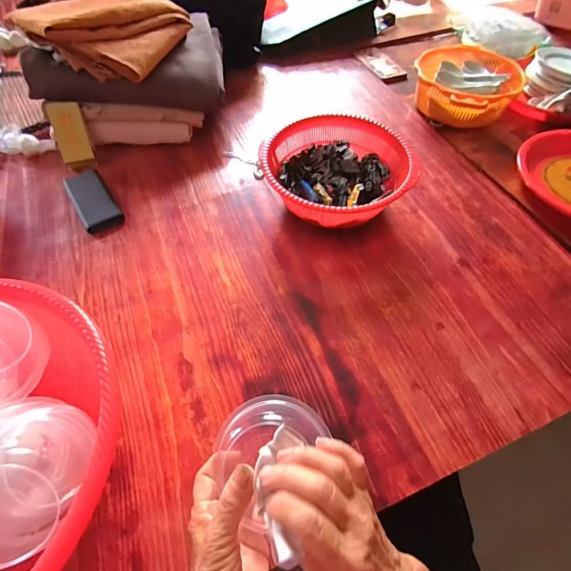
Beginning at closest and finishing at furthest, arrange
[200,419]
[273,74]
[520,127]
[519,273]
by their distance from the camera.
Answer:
[200,419], [519,273], [520,127], [273,74]

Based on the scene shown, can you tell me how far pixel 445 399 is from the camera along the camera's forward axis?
0.449 metres

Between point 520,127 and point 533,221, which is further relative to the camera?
point 520,127

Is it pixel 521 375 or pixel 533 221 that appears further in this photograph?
pixel 533 221

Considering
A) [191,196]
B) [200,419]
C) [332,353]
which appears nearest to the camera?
[200,419]

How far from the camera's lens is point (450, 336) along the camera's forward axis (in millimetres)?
498

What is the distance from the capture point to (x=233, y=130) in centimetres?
77.3

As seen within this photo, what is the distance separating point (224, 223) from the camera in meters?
0.615

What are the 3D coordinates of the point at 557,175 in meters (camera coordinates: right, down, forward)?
(0.505, -0.204, 0.677)

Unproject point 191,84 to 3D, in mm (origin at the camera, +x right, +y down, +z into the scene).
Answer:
(-174, -372, 673)

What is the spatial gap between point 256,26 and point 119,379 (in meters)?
0.875

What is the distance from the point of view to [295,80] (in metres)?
0.885

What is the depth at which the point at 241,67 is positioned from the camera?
2.970 feet

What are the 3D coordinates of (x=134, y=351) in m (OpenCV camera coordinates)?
(-0.201, 0.088, 0.485)

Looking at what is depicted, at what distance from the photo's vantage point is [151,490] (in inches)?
15.52

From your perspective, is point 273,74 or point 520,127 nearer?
point 520,127

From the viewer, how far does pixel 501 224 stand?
604 mm

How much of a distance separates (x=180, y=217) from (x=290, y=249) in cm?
19.9

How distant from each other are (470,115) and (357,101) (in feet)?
0.826

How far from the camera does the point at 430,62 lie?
835mm

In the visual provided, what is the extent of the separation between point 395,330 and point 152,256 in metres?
0.385

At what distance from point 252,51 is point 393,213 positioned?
0.609 metres

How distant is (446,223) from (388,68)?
1.736ft
